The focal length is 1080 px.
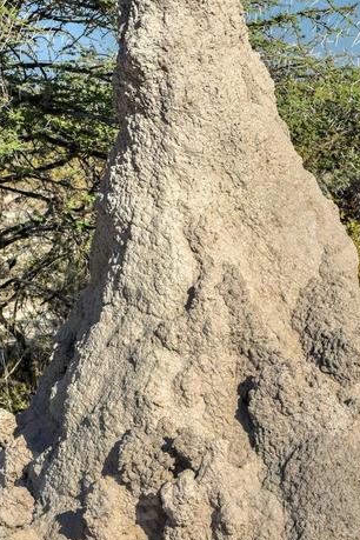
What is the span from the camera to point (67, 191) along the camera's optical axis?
8707 millimetres

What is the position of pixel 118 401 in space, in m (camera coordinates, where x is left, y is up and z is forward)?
(0.27, -0.57, 4.68)

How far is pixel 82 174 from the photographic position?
8932 mm

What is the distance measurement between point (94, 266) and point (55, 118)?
3.04 meters

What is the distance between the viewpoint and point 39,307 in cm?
990

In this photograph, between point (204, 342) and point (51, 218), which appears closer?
point (204, 342)

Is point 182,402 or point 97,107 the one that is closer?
point 182,402

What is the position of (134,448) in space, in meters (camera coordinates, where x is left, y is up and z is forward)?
(0.19, -0.74, 4.49)

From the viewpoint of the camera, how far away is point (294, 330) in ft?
15.7

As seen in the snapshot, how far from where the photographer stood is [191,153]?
483 cm

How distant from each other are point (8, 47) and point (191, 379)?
369 cm

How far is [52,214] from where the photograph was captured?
323 inches

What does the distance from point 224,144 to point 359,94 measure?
11.7 feet

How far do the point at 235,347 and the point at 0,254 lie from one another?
5294 mm

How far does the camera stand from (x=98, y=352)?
4.83m

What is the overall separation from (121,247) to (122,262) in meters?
0.08

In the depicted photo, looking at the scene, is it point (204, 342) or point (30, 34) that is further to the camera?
point (30, 34)

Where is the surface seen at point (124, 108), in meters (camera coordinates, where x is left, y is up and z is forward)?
(0.26, 0.74, 4.93)

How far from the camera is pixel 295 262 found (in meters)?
4.88

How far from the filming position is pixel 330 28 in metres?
8.63

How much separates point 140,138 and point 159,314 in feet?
2.64
